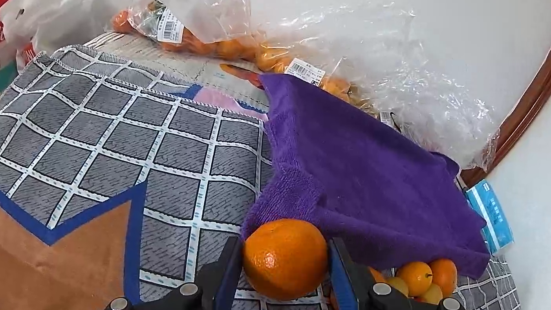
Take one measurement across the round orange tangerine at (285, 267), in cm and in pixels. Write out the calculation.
Real size ~ 4.0 cm
Edges: (284, 218), (287, 300)
Apparent size = sqrt((287 - 284)**2 + (300 - 218)**2) = 82 px
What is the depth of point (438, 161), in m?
0.377
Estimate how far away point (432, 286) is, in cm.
17.2
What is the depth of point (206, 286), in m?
0.076
